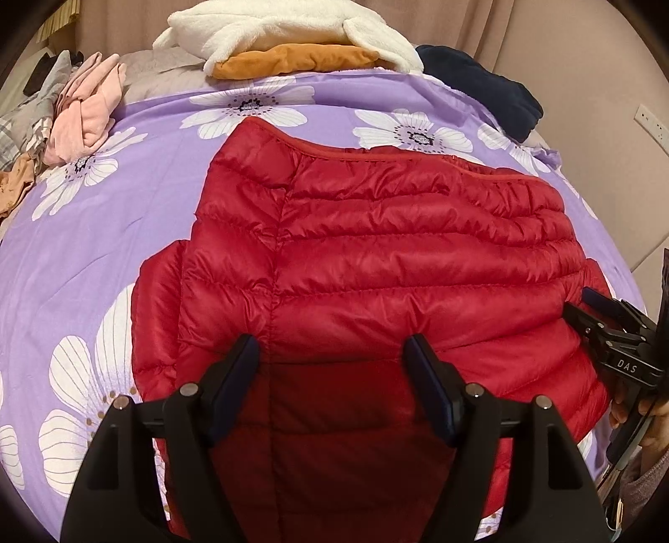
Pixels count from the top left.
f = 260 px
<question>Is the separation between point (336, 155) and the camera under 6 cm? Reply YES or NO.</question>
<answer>NO</answer>
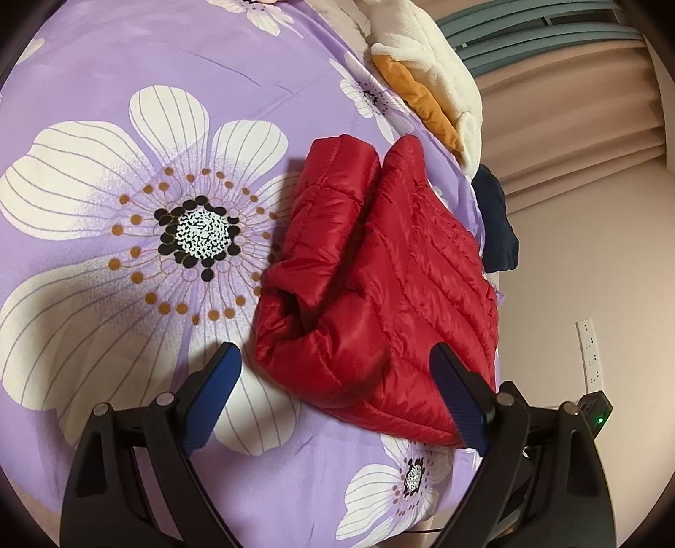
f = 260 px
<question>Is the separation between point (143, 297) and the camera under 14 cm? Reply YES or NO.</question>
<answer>YES</answer>
